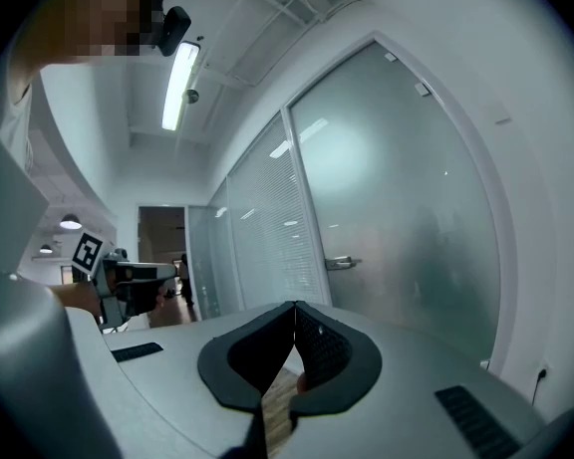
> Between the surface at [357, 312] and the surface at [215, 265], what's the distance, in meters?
~2.36 m
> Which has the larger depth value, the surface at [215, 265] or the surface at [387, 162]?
It's the surface at [215, 265].
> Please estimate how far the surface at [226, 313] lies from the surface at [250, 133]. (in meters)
~2.60 m
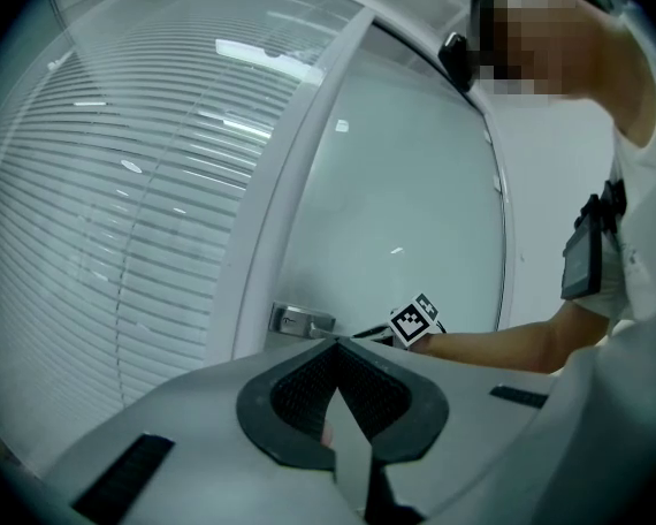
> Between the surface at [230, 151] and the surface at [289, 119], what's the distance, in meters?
~0.11 m
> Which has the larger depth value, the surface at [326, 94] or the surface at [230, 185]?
It's the surface at [326, 94].
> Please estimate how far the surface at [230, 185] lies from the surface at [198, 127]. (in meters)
~0.12 m
